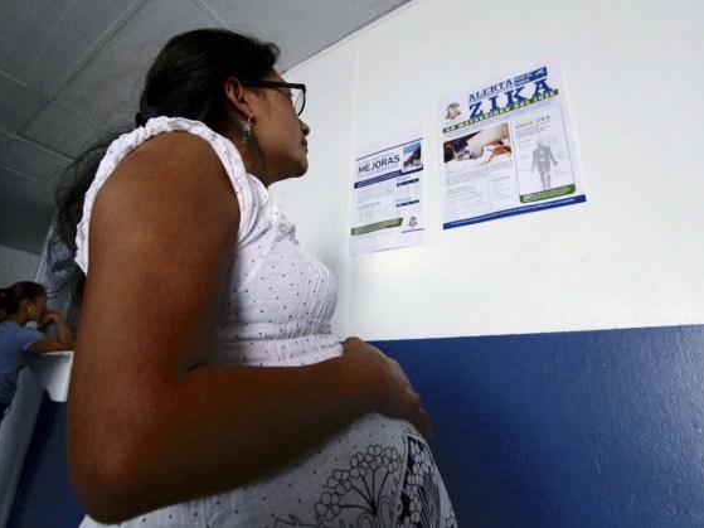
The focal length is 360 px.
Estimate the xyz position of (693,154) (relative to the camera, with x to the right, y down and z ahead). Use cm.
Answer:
(72, -23, 75)

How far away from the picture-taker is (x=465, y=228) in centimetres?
100

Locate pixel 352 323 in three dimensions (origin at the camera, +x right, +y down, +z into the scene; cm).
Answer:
(0, 19, 114)

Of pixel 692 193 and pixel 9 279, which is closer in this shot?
pixel 692 193

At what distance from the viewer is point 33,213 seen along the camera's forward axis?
3761 millimetres

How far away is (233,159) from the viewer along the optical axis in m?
0.44

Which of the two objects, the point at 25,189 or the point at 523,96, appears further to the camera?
the point at 25,189

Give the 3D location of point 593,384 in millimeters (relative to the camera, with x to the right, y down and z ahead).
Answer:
(497, 248, 730)

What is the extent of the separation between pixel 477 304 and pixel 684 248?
1.39 ft

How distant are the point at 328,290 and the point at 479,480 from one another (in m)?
0.62

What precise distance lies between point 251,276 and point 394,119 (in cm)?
103

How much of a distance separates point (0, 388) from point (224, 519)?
2.32m

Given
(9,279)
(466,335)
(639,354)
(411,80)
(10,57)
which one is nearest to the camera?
(639,354)

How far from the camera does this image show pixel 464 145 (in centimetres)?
106

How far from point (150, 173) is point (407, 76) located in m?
1.17

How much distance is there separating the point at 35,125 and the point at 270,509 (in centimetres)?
307

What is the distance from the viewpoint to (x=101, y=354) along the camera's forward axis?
284mm

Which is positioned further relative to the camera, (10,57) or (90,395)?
(10,57)

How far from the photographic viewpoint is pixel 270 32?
5.16 feet

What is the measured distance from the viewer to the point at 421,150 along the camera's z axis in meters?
1.15

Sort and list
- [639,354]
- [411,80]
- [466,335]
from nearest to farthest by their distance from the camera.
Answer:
1. [639,354]
2. [466,335]
3. [411,80]

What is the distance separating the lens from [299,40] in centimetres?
160

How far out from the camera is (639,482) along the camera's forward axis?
651mm
